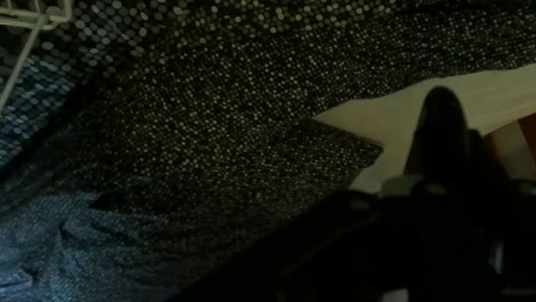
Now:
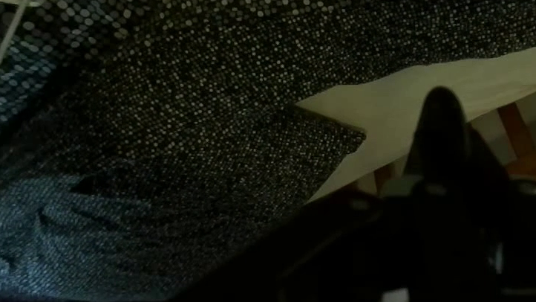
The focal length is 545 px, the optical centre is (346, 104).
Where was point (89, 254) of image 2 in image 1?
[108, 268]
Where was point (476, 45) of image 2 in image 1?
[493, 57]
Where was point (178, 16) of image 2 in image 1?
[192, 34]
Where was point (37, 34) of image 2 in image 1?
[56, 54]
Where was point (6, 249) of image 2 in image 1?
[29, 263]
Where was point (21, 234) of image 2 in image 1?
[43, 248]
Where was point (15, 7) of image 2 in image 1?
[29, 31]
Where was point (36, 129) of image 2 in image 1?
[55, 146]
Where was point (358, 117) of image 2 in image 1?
[375, 130]
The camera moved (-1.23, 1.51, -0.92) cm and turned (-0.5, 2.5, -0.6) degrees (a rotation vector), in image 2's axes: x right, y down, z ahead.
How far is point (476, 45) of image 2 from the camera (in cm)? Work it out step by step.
Same point in image 1: (493, 57)
Lens distortion: small
Without the rotation = (493, 57) rotated by (0.5, -2.5, 0.6) degrees = (468, 54)
Disparity in y = 54 - 45 = 9 px, too small to triangulate
Estimated depth ≈ 78.8 cm
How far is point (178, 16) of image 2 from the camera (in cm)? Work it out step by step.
Same point in image 1: (192, 34)
Lens distortion: small
Without the rotation = (192, 34) rotated by (0.5, -2.5, 0.6) degrees = (167, 26)
Disparity in x = 167 - 178 = -11 px
Pixels from centre = 167 - 346 = -179 px
Depth = (focal length * move right - pixels from centre * move ahead) / disparity = (545 * (-1.23) - (-179) * (-0.92)) / (-11) = (-670.35 - 164.68) / (-11) = -835.03 / (-11) = 75.9 cm
